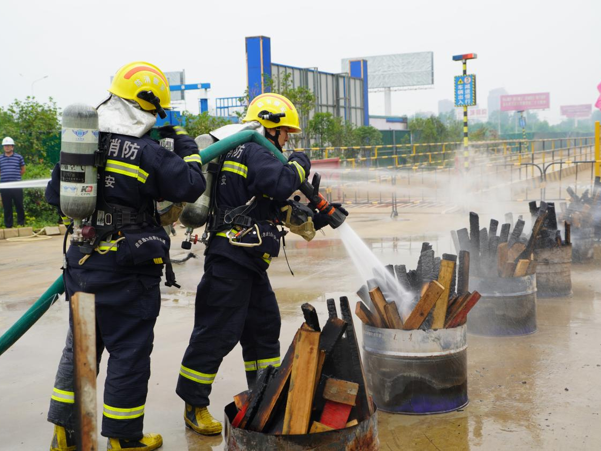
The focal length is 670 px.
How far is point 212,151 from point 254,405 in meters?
1.49

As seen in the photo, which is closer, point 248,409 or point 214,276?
point 248,409

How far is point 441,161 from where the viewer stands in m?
29.8

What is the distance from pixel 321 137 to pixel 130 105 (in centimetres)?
2302

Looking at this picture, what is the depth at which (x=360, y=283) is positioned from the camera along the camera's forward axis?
24.0 feet

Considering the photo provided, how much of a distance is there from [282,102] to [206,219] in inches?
32.6

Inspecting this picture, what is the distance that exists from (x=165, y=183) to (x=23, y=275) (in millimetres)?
6280

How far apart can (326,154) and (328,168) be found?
16.7 feet

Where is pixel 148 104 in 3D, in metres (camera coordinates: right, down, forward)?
(-0.75, -0.60, 3.30)

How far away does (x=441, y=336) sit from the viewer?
12.1 feet

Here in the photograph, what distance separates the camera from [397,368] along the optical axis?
3718 millimetres

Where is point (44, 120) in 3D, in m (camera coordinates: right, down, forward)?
(-6.04, -2.47, 15.79)

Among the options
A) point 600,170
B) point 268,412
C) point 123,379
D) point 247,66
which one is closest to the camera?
point 268,412

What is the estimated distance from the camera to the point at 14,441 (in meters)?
3.61

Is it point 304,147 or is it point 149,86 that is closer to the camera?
point 149,86

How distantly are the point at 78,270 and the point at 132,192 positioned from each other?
468mm

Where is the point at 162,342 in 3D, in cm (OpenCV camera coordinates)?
(-111, 94, 537)

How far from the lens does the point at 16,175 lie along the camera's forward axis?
12.6m

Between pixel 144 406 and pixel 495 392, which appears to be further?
pixel 495 392

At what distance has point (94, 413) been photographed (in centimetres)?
209

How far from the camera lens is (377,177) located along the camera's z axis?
24967 mm

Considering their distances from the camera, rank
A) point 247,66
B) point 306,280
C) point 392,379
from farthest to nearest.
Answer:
1. point 247,66
2. point 306,280
3. point 392,379

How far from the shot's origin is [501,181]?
73.1 feet
